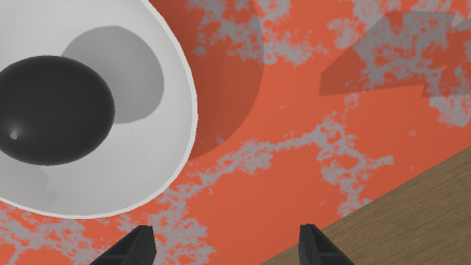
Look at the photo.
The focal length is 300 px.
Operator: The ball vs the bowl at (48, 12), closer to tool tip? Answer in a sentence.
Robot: The ball is the nearer one.
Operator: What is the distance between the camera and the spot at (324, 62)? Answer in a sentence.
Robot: It's roughly 0.214 m from the lens.
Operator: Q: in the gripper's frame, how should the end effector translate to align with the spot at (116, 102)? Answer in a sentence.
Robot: I'd say 0.088 m left and 0.019 m up.
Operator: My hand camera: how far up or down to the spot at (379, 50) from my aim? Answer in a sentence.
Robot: The spot at (379, 50) is 0.056 m up.
